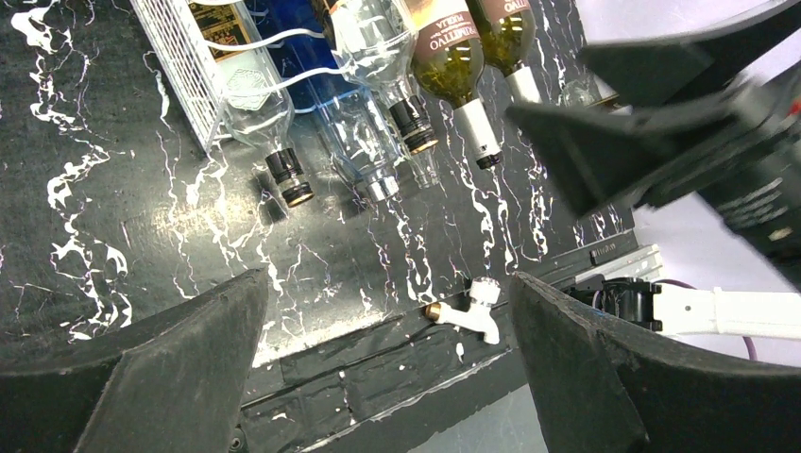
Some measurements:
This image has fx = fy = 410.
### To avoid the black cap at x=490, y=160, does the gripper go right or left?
left

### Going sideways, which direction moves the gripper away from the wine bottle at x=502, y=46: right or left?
left

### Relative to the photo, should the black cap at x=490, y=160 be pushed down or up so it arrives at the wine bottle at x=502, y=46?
up

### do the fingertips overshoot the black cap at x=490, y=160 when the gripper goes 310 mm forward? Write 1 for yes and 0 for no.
1

